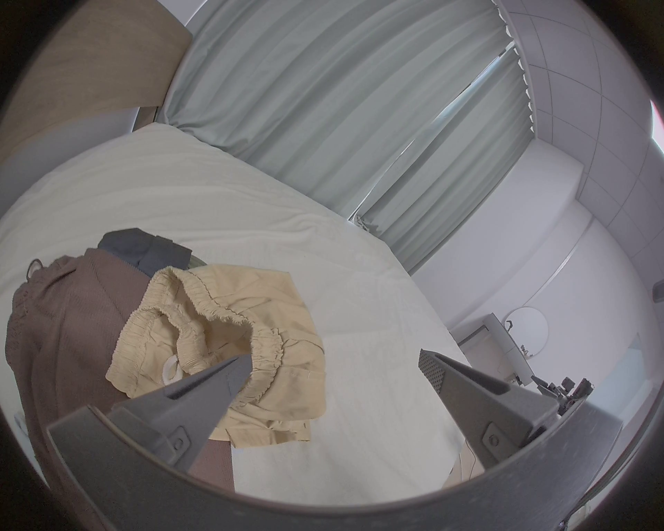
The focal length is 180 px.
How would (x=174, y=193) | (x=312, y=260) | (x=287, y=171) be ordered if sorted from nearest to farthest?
1. (x=174, y=193)
2. (x=312, y=260)
3. (x=287, y=171)

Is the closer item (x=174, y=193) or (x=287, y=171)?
(x=174, y=193)

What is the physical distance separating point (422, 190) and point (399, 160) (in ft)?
1.290

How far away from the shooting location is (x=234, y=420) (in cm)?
13.6

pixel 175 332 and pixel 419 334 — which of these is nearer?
pixel 175 332

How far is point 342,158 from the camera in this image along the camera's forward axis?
41.61 inches

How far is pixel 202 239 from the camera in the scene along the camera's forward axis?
1.062 ft

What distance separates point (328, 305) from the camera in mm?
458

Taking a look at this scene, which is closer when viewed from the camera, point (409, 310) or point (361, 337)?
point (361, 337)

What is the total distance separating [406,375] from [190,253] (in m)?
0.597

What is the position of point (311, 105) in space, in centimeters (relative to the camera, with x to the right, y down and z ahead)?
(-11.0, -87.7, 77.3)

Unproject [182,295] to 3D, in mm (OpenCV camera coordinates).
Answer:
(-182, 36, 178)

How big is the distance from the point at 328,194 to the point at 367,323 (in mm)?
995

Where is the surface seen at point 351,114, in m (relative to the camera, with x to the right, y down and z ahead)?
(0.114, -0.889, 0.858)

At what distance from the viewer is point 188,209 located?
0.346m

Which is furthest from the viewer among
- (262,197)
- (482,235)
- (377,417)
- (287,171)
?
(482,235)

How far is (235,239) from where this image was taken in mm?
396

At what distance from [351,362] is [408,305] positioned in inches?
24.51

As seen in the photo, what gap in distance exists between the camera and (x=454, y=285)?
1.899m

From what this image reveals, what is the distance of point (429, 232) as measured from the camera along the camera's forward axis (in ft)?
5.908

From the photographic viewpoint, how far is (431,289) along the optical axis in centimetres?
207.5

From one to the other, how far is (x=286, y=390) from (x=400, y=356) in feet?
1.541

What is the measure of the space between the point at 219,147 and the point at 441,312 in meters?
2.579
